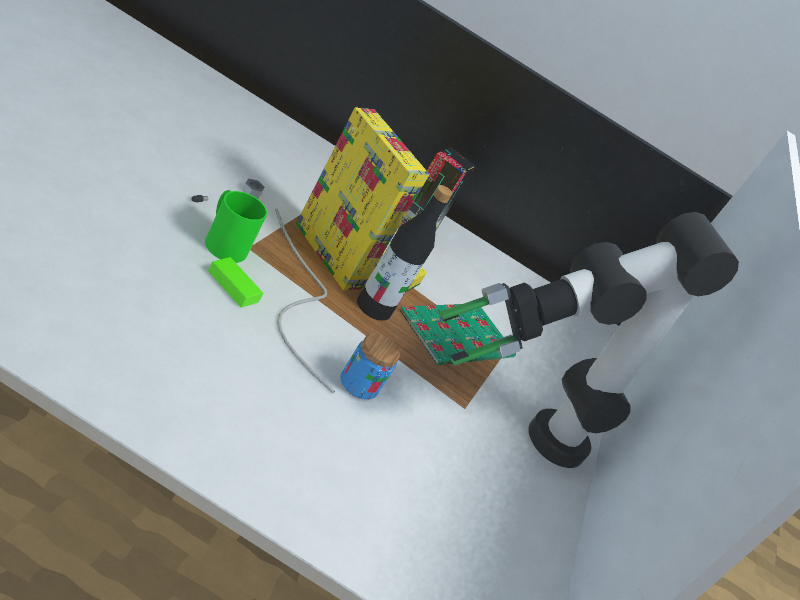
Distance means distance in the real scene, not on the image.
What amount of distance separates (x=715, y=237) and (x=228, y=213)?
33.29 inches

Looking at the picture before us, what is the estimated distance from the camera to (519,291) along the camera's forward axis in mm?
1546

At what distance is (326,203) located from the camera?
1913mm

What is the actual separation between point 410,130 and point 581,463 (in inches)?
36.52

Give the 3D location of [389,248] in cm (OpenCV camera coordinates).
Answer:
(-2.0, -9.8, 180.6)

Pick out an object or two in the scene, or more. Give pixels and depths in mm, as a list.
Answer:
- bottle (402, 260): 1788 mm
- book (452, 332): 1946 mm

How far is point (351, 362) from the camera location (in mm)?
1657

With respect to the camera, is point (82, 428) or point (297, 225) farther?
point (297, 225)

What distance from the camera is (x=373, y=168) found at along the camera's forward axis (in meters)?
1.80

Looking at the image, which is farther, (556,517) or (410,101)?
(410,101)

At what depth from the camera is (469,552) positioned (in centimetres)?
152.5

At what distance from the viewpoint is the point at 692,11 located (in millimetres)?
4088

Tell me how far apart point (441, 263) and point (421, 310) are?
0.23 m

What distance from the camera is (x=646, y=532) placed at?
1.39 meters

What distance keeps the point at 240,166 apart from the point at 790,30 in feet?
9.95

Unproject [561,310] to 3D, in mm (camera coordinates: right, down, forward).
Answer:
(264, 17, 1557)

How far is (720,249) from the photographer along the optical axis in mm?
1501
